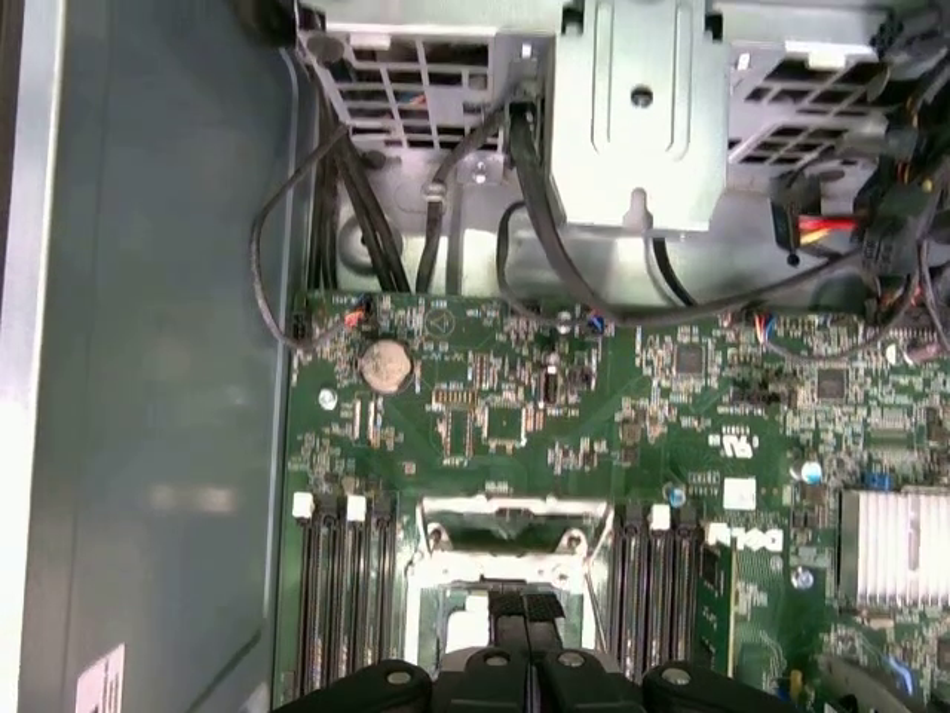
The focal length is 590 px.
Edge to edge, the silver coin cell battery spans 1.9 cm.
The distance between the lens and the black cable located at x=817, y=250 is 22.1 cm.
